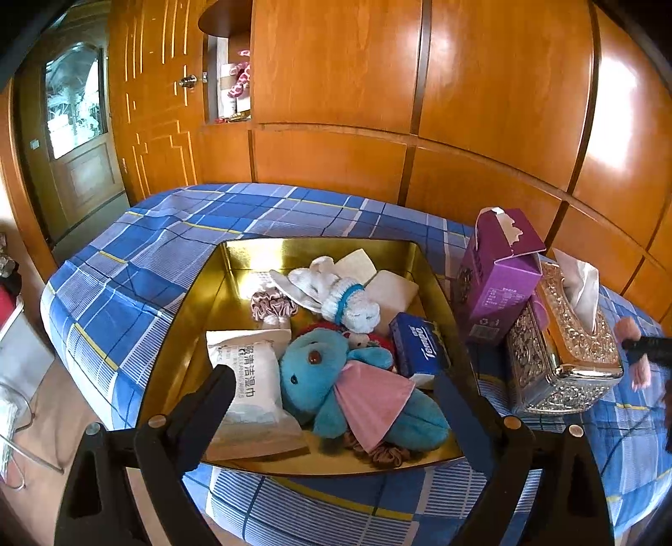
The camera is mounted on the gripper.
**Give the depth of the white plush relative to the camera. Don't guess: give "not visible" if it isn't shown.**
about 9.5in

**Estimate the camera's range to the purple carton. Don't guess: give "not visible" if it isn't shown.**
about 8.0in

